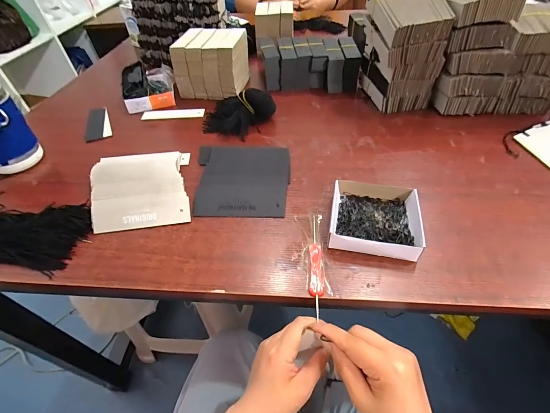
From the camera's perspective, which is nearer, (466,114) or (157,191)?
(157,191)

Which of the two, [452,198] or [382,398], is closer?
[382,398]

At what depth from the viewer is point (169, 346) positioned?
89.1cm

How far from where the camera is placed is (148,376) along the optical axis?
91.2 centimetres

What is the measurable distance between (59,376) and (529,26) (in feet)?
4.853

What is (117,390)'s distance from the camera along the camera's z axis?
0.882m

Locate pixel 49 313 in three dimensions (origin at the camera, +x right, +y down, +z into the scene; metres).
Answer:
(-0.814, 0.386, 1.037)

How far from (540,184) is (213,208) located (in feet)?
1.538

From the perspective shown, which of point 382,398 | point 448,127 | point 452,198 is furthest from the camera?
point 448,127

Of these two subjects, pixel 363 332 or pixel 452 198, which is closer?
pixel 363 332

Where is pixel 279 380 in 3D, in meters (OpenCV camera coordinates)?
(0.004, 0.157, 0.259)

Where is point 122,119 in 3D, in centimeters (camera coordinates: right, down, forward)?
(-31.7, -18.0, 59.7)

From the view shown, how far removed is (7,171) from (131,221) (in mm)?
273

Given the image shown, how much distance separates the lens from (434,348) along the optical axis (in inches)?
38.60

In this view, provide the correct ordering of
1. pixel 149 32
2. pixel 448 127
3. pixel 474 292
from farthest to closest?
pixel 149 32 > pixel 448 127 > pixel 474 292

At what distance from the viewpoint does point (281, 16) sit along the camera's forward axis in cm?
75.4

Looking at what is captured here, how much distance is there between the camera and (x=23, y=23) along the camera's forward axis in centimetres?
145.3

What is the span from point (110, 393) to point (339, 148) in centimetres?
99.6

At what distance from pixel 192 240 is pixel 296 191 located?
16.2 centimetres

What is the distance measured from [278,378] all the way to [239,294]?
9.0 centimetres

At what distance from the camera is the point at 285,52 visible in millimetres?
631

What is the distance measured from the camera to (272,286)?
31.6 cm

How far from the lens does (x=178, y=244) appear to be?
0.361 m
